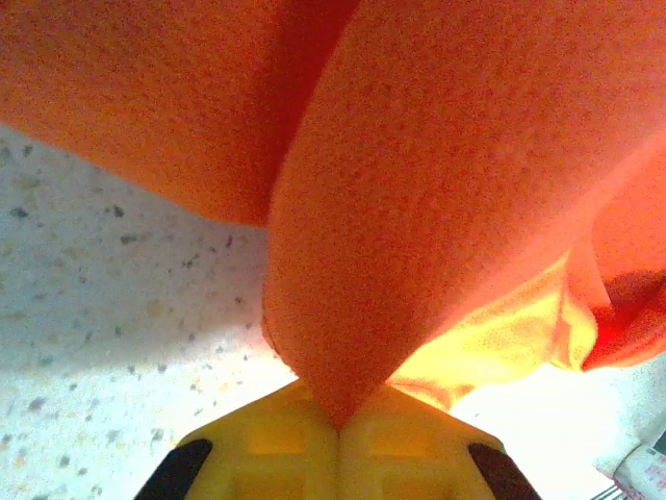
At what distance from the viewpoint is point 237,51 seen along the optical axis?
0.064 m

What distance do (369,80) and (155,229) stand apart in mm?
49

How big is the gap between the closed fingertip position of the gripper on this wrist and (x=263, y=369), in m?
0.027

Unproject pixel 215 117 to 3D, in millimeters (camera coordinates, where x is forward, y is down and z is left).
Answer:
(67, -22, 19)

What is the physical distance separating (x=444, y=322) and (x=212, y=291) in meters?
0.051

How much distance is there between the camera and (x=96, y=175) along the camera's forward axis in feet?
0.230

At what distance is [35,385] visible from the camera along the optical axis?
0.080 meters

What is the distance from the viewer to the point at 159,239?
0.081 meters

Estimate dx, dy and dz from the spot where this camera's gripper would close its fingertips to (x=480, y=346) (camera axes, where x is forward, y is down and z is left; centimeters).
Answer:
(3.0, -0.5, -4.4)

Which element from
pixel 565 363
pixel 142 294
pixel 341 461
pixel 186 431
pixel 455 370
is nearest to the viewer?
pixel 341 461

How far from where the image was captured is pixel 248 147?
0.072 m

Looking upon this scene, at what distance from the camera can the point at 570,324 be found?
0.464ft

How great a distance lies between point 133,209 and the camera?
0.248 feet

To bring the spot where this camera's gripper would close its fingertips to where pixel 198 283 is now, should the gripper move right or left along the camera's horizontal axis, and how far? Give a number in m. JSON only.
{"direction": "left", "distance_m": 0.031}

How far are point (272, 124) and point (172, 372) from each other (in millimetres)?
63

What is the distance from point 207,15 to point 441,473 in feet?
0.245

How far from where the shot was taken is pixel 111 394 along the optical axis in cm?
9.0

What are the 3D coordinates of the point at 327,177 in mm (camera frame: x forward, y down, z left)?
(67, -12, 1)

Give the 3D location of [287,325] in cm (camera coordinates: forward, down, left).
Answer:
(8.1, 1.5, 0.9)

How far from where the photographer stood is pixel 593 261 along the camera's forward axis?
0.196 m

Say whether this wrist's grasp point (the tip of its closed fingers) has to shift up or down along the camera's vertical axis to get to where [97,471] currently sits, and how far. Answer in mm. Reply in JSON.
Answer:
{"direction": "down", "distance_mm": 19}

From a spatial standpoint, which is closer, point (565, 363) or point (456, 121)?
point (456, 121)

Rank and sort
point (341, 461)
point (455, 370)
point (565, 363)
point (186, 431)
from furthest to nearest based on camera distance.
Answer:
point (565, 363)
point (455, 370)
point (186, 431)
point (341, 461)

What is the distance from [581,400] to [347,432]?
0.288m

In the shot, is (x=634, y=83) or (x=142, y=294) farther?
(x=142, y=294)
